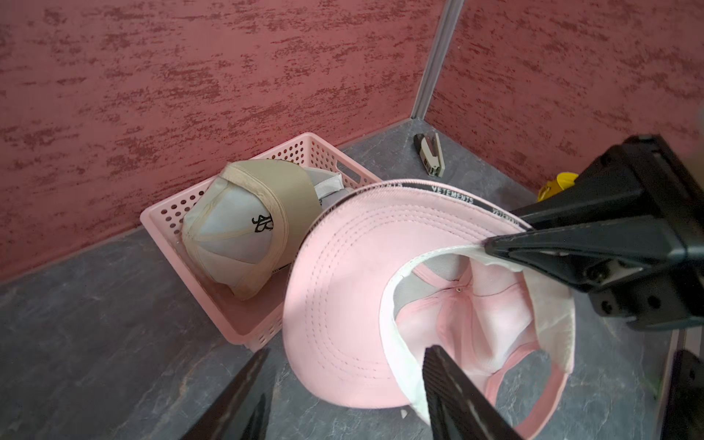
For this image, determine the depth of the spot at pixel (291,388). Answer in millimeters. 322
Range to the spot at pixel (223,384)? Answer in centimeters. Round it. 32
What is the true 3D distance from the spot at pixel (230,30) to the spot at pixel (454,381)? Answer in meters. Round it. 0.48
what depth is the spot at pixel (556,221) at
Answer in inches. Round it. 6
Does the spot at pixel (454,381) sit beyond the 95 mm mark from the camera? no
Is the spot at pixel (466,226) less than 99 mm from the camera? no
